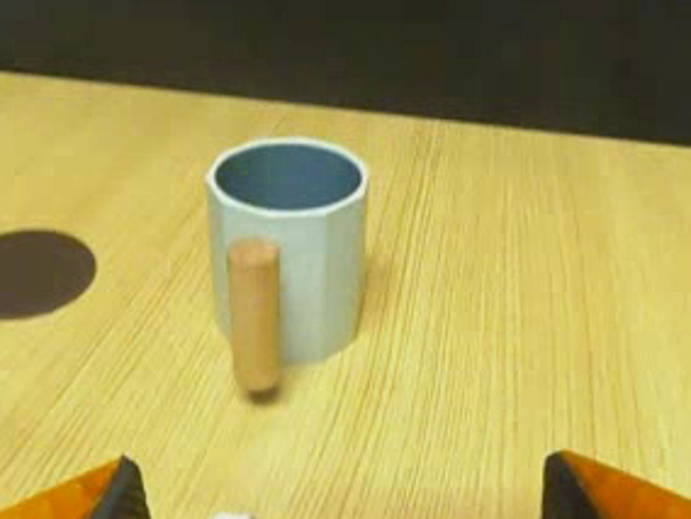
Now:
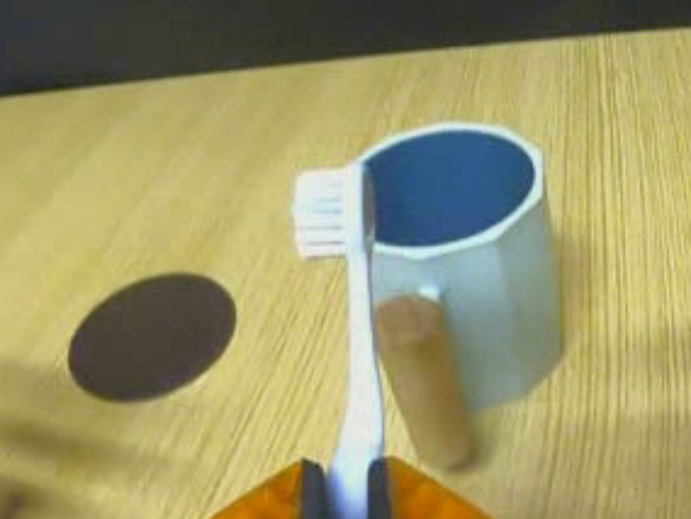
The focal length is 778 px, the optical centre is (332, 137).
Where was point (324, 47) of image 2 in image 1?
[201, 82]
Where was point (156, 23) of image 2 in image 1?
[64, 30]
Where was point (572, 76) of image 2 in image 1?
[407, 145]
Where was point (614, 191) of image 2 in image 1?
[418, 232]
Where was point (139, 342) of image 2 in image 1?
[9, 277]
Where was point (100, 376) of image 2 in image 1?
out of view
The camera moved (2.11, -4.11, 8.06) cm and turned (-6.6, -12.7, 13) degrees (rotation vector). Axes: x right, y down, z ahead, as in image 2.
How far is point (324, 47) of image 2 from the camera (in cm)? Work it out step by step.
Same point in image 1: (201, 82)
Lens distortion: too large to triangulate
Estimated depth ≈ 54.8 cm
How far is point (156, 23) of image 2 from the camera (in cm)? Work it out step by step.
Same point in image 1: (64, 30)
Lens distortion: too large to triangulate
Estimated depth ≈ 57.4 cm
